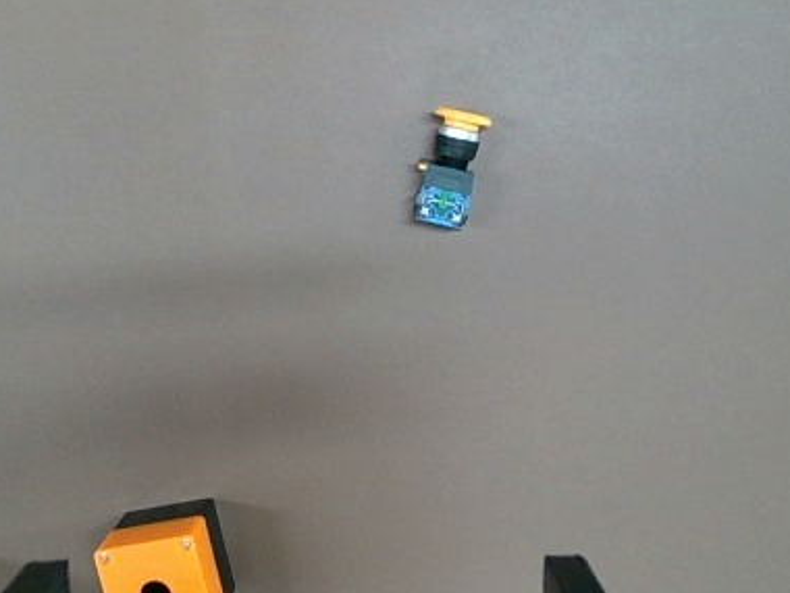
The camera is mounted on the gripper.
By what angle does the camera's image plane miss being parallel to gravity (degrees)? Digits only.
80
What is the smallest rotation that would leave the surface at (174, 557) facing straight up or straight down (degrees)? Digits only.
3
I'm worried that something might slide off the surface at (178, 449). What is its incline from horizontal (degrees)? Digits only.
0
